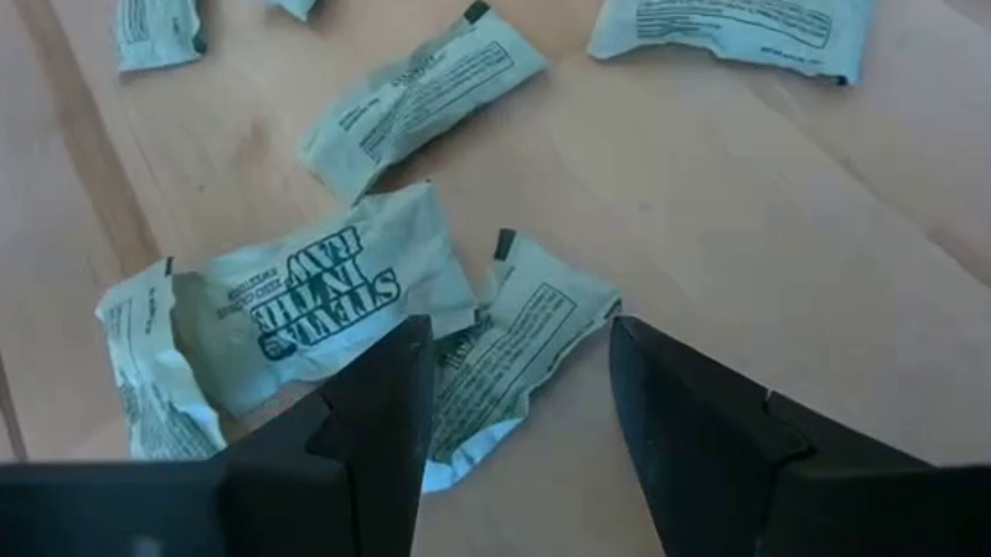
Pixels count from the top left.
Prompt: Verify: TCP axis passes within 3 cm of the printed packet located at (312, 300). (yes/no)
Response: no

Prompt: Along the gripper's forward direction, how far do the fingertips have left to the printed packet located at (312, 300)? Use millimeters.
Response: 5 mm

